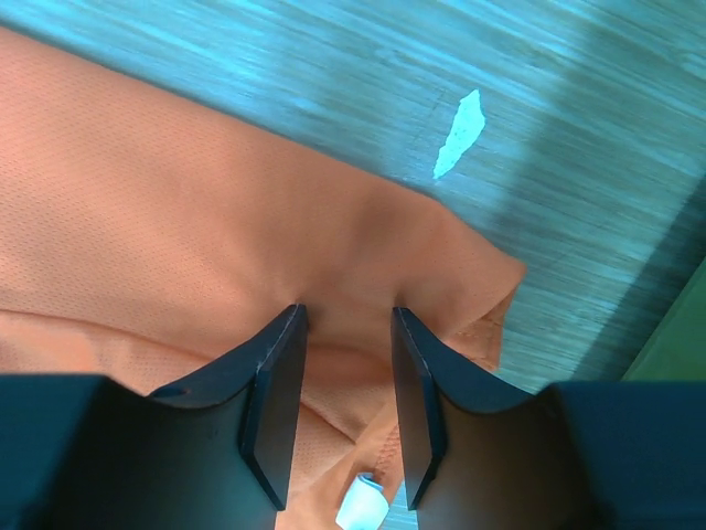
Is the cloth seen at [166, 223] sitting left or right of the fingertips?
left
What advance is still needed to bring the fingertips level with the cloth seen at [166, 223] (millimeters)?
roughly 16 millimetres
